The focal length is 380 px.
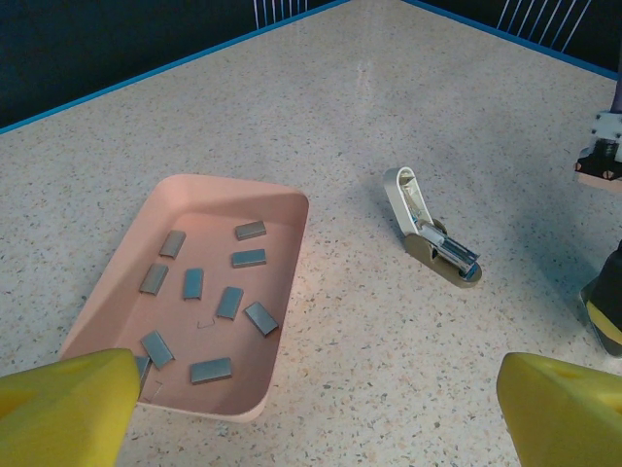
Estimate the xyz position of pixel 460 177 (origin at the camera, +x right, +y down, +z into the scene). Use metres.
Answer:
(0.154, -0.057, 0.388)

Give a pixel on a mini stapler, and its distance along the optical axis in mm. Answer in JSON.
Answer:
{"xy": [428, 238], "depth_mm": 308}

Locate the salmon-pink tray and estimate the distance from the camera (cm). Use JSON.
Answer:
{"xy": [298, 209], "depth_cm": 31.9}

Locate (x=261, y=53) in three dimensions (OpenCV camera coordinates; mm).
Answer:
(-72, -263, 551)

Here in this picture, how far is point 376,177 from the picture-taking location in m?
0.39

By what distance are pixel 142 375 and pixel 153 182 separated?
7.79 inches

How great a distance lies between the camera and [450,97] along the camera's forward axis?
1.585 ft

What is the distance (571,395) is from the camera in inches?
2.66

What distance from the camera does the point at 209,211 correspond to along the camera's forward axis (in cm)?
34.6

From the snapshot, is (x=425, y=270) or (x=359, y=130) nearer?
(x=425, y=270)

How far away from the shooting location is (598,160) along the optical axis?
0.24 m

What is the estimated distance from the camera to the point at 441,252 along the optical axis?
1.005 ft

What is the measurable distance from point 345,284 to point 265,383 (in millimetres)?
99

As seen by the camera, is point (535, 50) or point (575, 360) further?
point (535, 50)

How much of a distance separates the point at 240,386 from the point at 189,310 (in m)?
0.07

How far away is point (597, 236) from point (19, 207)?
537 millimetres

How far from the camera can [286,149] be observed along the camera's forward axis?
16.24 inches

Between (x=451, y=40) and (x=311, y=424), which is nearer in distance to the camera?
(x=311, y=424)

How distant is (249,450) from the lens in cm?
23.1
